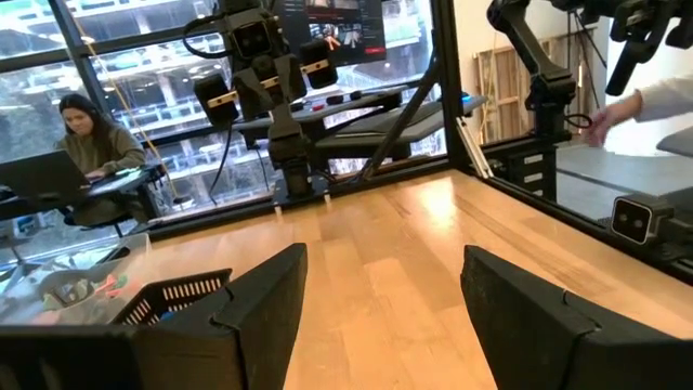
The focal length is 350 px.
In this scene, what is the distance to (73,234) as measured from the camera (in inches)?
117.63

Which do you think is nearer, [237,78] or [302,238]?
[237,78]

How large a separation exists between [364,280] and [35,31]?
11.988 feet

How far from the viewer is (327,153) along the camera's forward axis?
1.069 m

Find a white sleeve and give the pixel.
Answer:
(663,99)

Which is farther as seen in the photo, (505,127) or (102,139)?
(505,127)

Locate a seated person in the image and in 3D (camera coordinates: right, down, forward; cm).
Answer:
(92, 130), at (-167.2, -44.2, 225.5)

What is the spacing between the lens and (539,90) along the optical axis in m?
0.785

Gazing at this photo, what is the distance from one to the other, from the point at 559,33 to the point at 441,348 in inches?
155.24

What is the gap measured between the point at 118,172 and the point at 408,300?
7.720ft

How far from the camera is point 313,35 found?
3.811 feet

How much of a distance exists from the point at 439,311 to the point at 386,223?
246mm

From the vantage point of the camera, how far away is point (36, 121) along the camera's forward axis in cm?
285.5

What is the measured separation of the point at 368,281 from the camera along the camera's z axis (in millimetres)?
446

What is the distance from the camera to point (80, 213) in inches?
88.40

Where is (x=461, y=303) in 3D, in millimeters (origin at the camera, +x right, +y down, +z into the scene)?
(119, 112, 372)

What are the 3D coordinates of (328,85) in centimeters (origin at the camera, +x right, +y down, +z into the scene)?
(-3.0, -16.3, 50.2)

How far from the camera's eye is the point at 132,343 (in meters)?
0.035
